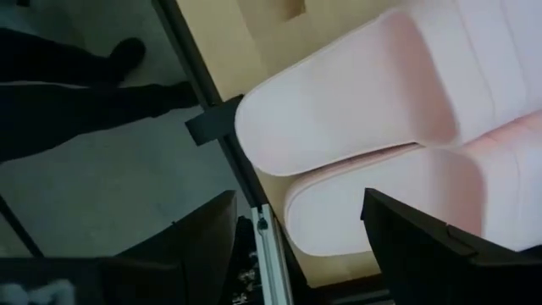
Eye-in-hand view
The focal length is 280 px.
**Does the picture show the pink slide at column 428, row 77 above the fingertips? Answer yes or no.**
yes

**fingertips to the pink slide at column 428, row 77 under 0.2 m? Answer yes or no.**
yes

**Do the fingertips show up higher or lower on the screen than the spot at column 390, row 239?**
higher

